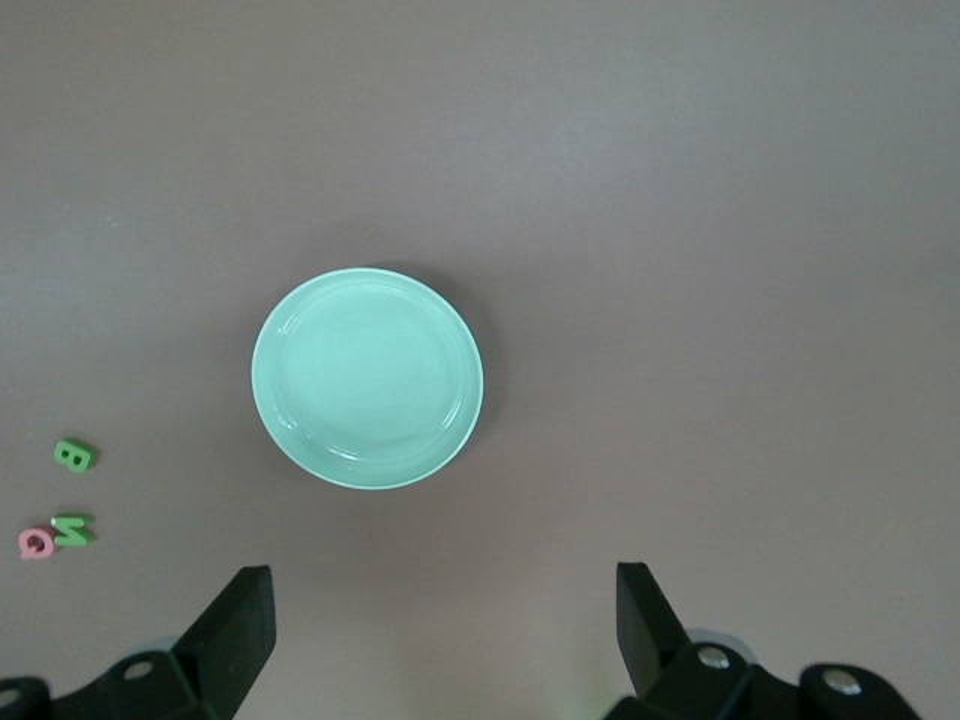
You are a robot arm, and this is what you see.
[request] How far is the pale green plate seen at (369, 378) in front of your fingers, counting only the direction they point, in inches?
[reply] approximately 14 inches
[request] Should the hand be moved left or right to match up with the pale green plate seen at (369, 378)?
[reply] left
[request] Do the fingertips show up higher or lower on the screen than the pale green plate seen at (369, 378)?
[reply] lower
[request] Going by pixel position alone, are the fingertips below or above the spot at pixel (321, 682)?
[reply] above
